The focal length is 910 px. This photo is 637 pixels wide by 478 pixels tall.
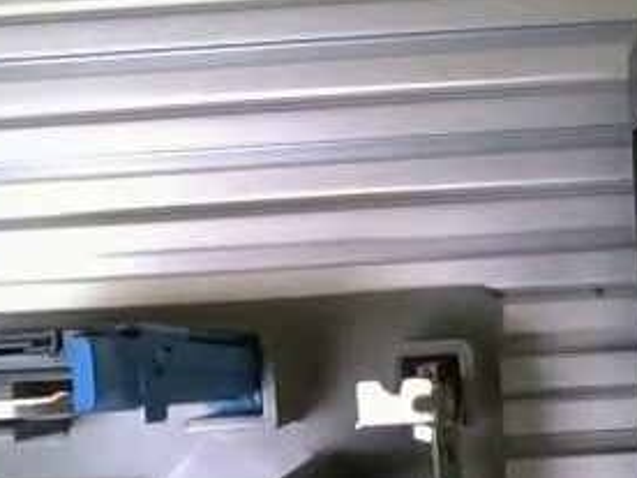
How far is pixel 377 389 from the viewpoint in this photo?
0.757ft

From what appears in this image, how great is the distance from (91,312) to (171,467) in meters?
0.07

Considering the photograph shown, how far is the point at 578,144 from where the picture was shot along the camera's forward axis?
35.2 cm

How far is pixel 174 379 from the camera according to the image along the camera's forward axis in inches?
9.74

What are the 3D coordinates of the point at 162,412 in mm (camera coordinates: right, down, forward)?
(-39, 44, 238)

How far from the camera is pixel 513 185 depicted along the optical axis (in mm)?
356

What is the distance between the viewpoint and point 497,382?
1.136 feet

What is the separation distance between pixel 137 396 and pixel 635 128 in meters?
0.21

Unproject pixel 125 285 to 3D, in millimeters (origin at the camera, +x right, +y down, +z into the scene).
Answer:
(-75, 20, 381)

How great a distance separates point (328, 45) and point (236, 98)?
0.138ft

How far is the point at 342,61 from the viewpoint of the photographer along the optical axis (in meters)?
0.37

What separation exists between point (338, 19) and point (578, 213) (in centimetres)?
12.1

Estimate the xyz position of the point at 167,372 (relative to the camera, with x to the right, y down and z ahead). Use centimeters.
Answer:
(-3.8, 3.5, 24.2)

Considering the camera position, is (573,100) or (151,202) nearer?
(573,100)

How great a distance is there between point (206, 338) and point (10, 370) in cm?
7.2

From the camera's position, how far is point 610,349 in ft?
1.12

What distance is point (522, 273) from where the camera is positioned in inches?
13.83

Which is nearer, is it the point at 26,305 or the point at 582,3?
the point at 582,3

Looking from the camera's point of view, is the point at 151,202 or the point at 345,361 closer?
the point at 345,361

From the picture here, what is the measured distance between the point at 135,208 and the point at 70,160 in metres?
0.03

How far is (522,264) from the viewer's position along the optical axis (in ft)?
1.15
